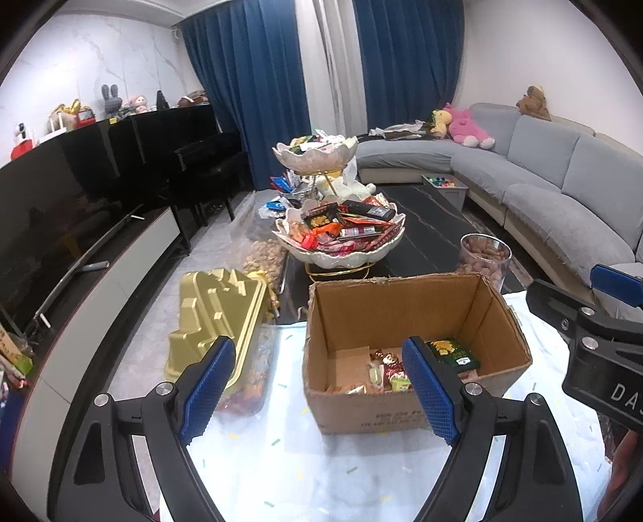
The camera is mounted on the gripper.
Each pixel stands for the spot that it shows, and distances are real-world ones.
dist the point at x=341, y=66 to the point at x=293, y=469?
Just about 280 cm.
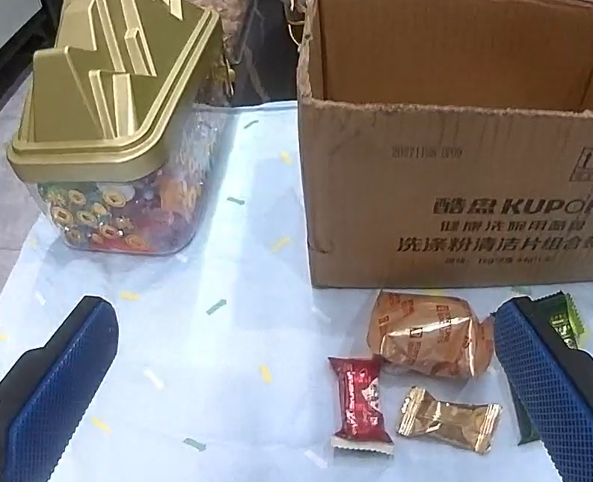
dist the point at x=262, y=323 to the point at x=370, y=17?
Just about 22 cm.
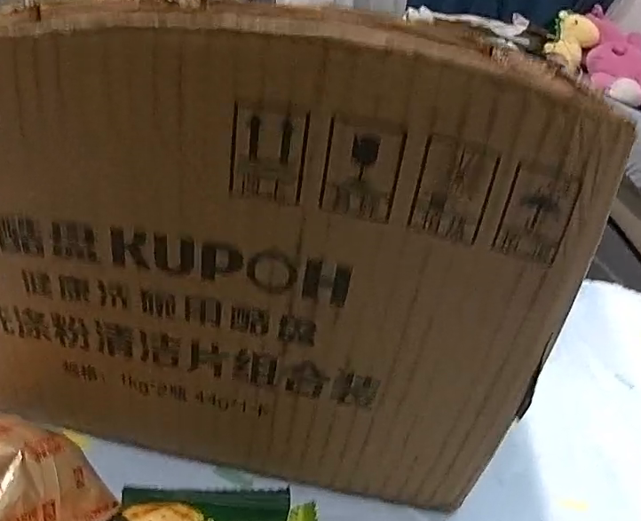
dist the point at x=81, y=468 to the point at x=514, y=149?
Just about 15 cm.
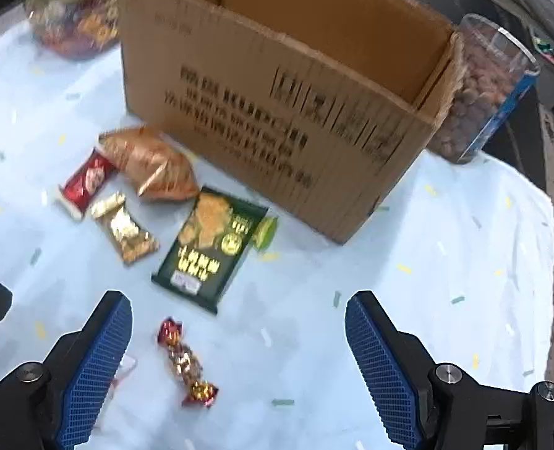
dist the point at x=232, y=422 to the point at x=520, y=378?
Just about 27 cm.
